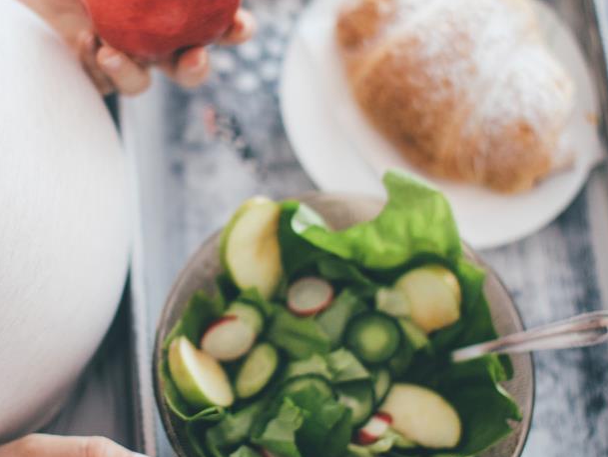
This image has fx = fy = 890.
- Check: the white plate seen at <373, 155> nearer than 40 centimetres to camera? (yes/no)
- no
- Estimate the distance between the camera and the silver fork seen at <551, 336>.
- 38.8 centimetres
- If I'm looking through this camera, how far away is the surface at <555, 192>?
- 51.8 centimetres
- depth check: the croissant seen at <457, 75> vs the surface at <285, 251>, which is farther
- the croissant seen at <457, 75>
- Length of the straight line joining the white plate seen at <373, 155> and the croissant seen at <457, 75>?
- 6.7 centimetres
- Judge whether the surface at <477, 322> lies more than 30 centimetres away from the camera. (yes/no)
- yes
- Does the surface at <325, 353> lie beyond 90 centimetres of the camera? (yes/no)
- no
